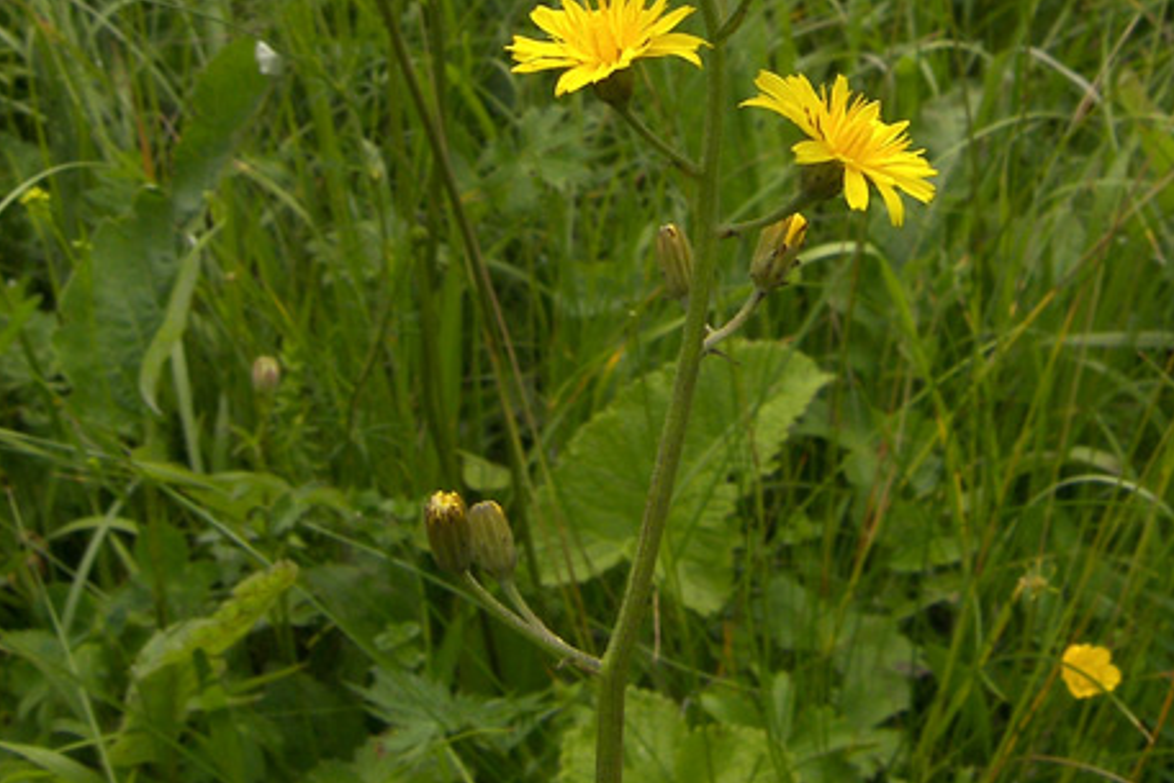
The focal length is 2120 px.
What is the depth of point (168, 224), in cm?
36.4
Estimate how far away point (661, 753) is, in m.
0.335
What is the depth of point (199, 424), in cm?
40.5
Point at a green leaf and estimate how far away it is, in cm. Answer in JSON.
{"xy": [705, 473], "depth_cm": 36.4}
